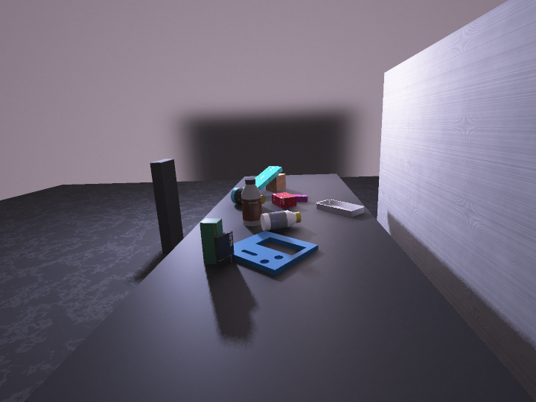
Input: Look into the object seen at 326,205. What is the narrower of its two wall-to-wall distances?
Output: Roughly 67 mm
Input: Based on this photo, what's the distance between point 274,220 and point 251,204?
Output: Roughly 88 mm
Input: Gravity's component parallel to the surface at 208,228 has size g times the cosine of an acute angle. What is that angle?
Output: Roughly 0 deg
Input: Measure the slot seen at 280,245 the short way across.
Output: Roughly 52 mm
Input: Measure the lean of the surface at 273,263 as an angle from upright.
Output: Roughly 88 deg
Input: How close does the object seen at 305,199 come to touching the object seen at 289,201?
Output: Roughly 10 mm
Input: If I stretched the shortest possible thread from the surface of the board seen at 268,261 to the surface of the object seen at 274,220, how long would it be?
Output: Roughly 12 mm
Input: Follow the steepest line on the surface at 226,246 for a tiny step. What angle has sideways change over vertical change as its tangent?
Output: Roughly 0 deg
